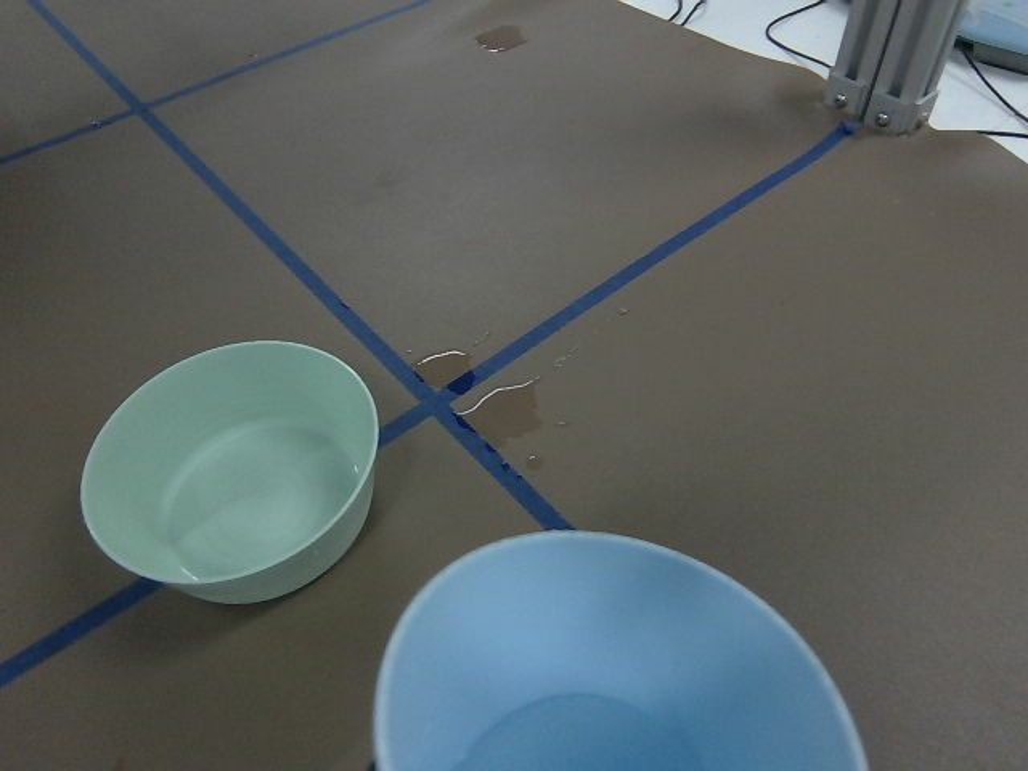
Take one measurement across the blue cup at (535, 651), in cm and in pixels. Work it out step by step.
Actual span ≈ 9.2 cm
Opposite edges: (386, 651), (810, 651)
Span in pixels = 810 - 386 = 424 px
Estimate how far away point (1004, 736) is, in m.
0.263
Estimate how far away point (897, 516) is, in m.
0.322
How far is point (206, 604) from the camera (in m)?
0.310
